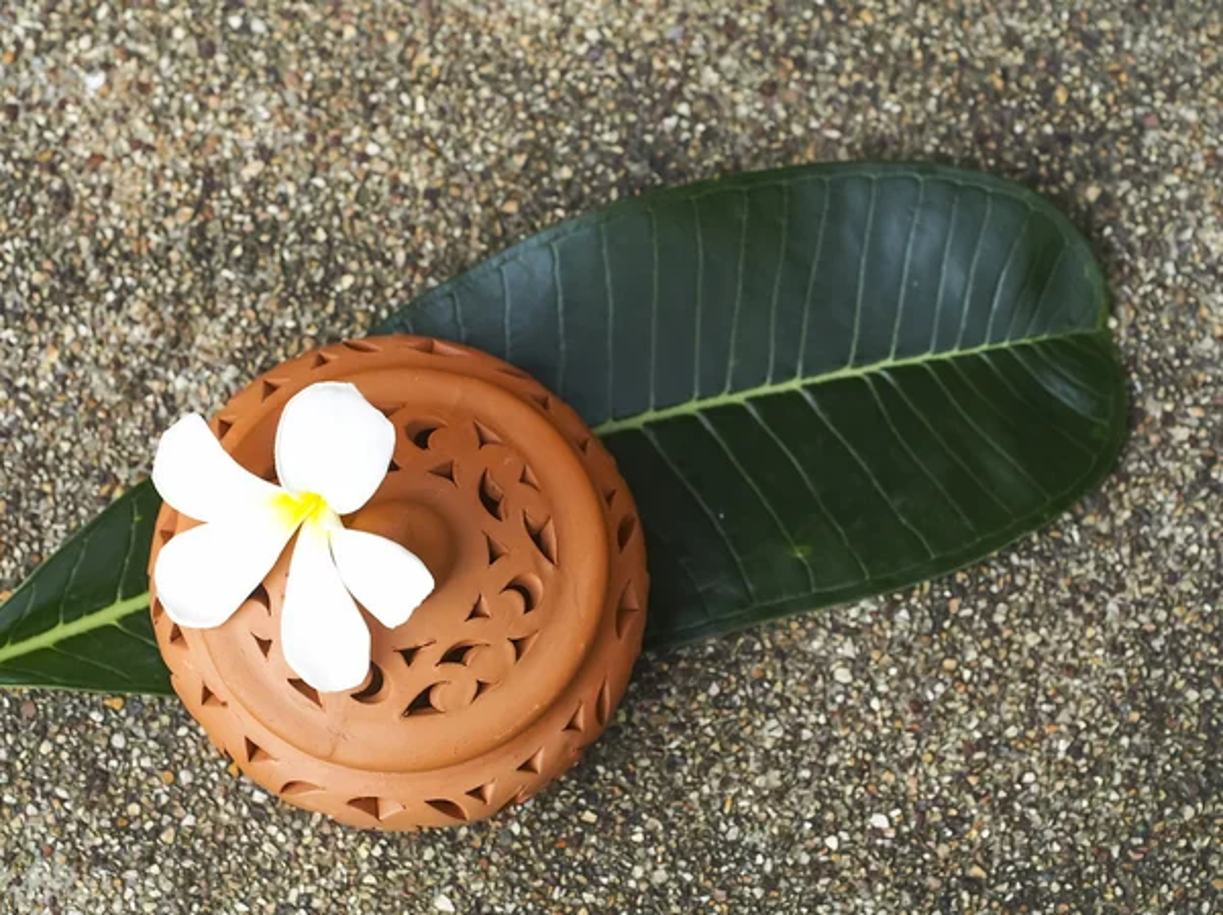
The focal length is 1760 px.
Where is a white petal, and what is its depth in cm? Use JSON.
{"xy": [323, 618], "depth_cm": 39.4}
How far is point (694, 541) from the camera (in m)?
0.541
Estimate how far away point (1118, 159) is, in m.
0.602
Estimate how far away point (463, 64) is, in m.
0.601
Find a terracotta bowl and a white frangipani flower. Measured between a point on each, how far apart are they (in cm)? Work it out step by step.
Terracotta bowl: pixel (484, 610), depth ≈ 45.1 cm
White frangipani flower: pixel (272, 514), depth ≈ 39.9 cm
Gap across the image ≈ 5.1 cm
Depth gap = 45.1 - 39.9 = 5.2 cm
Distance = sqrt(gap across the image^2 + depth gap^2) = sqrt(5.1^2 + 5.2^2) = 7.3 cm
